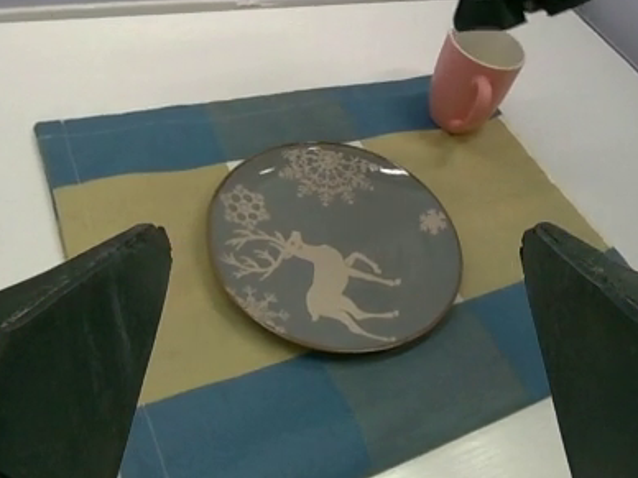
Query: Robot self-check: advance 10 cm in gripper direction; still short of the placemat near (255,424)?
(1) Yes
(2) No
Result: (2)
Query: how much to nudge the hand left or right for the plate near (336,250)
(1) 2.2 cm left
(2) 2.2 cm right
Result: (1)
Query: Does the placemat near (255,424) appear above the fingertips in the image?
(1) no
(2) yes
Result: (1)
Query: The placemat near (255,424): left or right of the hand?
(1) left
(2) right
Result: (1)
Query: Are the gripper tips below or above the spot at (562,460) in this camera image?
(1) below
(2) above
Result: (2)
